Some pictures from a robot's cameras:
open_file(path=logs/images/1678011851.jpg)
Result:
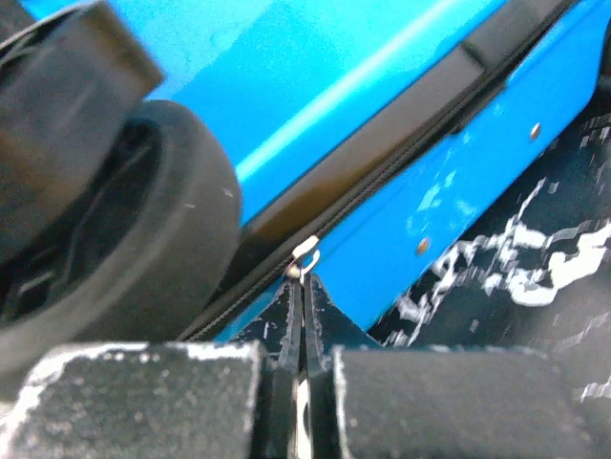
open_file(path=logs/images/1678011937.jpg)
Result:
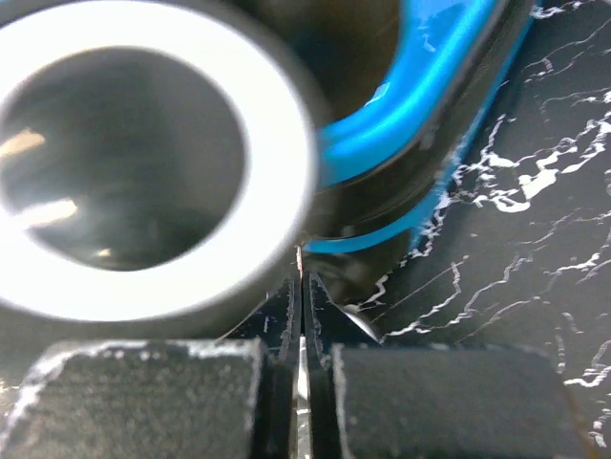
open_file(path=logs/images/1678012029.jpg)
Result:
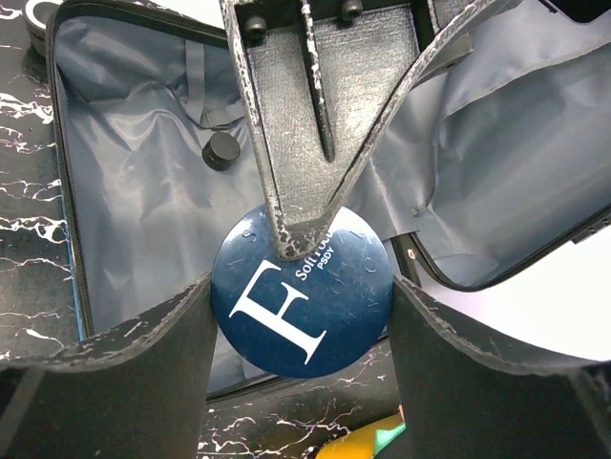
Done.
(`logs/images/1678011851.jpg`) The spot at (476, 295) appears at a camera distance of 0.214 meters.
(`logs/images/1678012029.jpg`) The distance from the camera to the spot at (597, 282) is 0.478 meters.
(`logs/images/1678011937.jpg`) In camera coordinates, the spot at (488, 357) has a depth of 0.034 meters.
